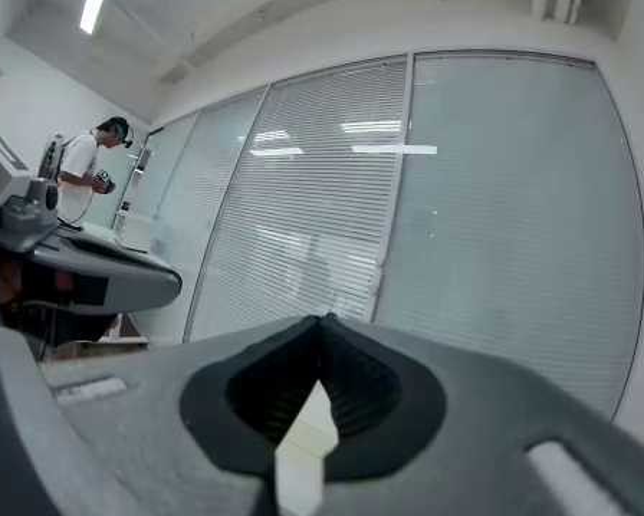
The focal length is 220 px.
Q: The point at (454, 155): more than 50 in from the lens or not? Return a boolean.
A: False
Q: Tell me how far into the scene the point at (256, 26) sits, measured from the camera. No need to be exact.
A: 171 cm or so.
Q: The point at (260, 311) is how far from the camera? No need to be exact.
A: Depth: 111 cm.
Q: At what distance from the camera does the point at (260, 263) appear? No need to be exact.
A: Estimated at 116 cm.
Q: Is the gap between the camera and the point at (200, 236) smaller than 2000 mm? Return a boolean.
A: True
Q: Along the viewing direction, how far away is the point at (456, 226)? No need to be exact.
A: The point at (456, 226) sits about 78 cm away.
